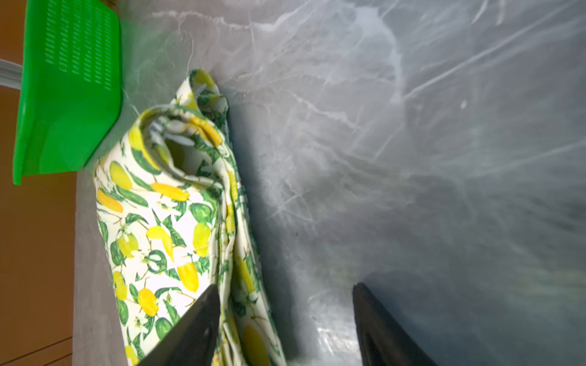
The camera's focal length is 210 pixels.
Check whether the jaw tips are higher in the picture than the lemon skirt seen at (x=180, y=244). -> No.
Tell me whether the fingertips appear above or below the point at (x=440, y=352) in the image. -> Above.
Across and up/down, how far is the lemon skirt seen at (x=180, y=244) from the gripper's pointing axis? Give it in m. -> Left by 0.076 metres, down by 0.022 metres.
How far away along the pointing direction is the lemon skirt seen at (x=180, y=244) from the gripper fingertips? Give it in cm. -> 5.3 centimetres.
